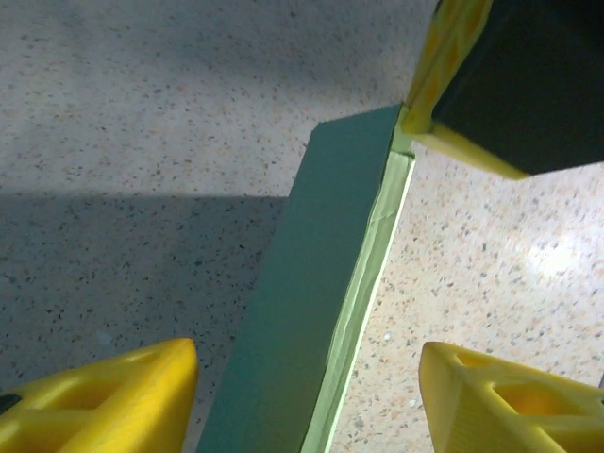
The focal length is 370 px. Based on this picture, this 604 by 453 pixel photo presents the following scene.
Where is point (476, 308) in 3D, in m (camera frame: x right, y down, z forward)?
(0.111, 0.052, 0.232)

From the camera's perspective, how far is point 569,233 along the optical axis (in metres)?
0.24

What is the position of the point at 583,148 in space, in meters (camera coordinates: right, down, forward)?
(0.068, -0.019, 0.087)

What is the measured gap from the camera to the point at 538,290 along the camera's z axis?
9.21 inches

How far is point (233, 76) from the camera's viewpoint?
0.26m

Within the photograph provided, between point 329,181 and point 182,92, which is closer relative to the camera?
point 329,181

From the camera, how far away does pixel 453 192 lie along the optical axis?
0.802ft

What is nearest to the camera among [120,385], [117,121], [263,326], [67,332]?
[120,385]

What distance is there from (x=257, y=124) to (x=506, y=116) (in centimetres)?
18.9

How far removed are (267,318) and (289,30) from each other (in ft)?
0.72

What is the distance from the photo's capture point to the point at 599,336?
23.0 centimetres

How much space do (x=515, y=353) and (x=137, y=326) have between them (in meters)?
0.24

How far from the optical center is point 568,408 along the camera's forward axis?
0.201 ft

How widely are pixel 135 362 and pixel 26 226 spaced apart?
21.7 centimetres

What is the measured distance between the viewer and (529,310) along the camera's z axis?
23.2 centimetres

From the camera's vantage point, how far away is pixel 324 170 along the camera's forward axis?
13.3 cm

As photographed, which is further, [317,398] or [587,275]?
[587,275]

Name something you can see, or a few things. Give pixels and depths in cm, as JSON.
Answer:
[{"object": "box", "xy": [311, 311], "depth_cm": 11.6}]
